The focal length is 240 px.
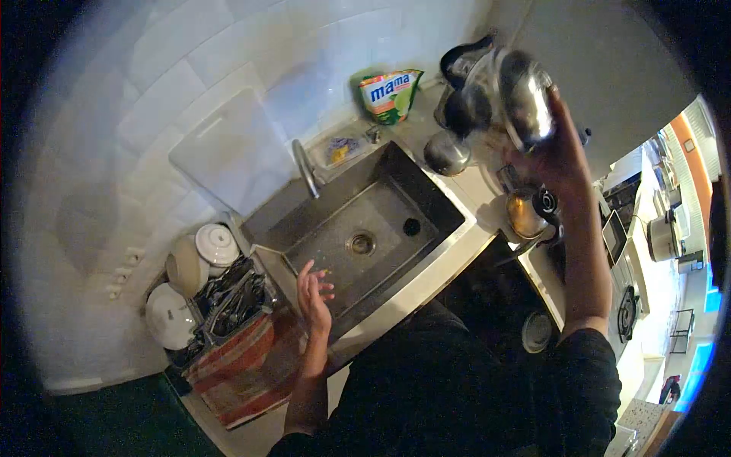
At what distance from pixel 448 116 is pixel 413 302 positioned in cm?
47.7

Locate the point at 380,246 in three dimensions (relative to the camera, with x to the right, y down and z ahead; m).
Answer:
(0.043, 0.044, 0.864)

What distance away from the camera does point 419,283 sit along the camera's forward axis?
62.5 cm

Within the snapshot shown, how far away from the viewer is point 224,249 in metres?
0.567

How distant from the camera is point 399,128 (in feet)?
2.388

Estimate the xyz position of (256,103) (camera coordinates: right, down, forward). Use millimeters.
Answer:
(-264, -305, 438)

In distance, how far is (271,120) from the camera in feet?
1.671

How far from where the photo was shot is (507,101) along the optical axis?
20.7cm

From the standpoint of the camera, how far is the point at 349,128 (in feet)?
2.196

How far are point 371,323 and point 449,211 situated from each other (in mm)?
522

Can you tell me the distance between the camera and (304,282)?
0.504 metres

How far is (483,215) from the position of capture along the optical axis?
2.175 ft

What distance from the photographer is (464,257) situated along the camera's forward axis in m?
0.640

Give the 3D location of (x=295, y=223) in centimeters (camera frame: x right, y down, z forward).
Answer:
(-24.9, -3.7, 76.6)
